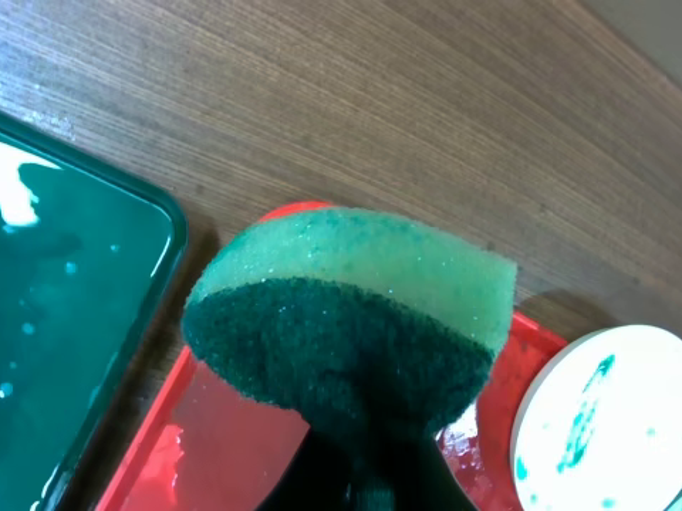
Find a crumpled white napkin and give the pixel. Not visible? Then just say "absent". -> absent
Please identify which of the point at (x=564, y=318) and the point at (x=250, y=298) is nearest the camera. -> The point at (x=250, y=298)
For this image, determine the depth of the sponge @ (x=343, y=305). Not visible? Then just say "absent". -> 7.0 centimeters
